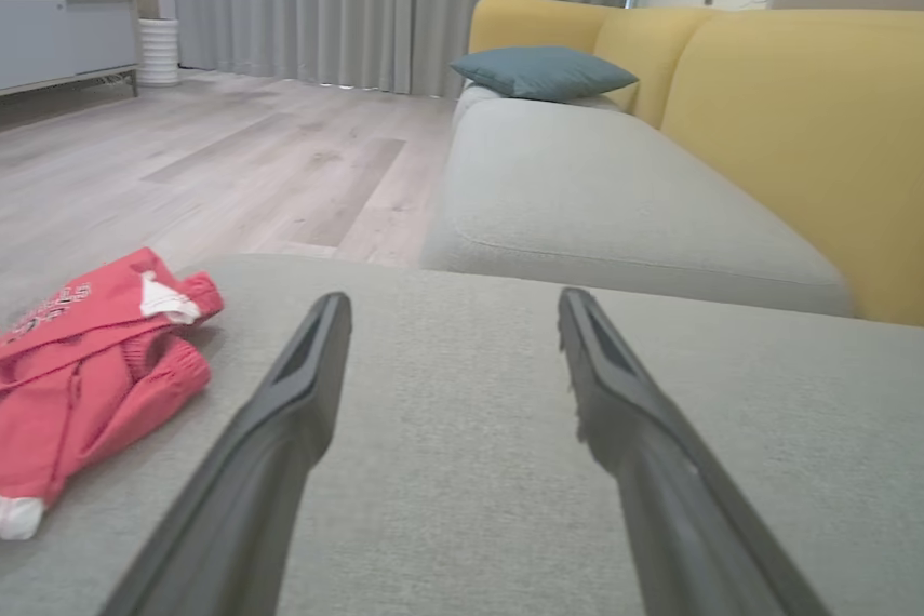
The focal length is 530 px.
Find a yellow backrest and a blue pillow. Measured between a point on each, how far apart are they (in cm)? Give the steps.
Yellow backrest: at (894, 151), depth ≈ 68.0 cm
Blue pillow: at (544, 71), depth ≈ 168.1 cm
Offset in the image plane ≈ 54.3 cm
Depth offset = 168.1 - 68.0 = 100.1 cm
Distance = √(offset in the image plane² + depth offset²) = √(54.3² + 100.1²) = 113.9 cm
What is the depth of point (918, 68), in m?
0.670
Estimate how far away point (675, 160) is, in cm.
104.5
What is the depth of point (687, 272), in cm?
65.4
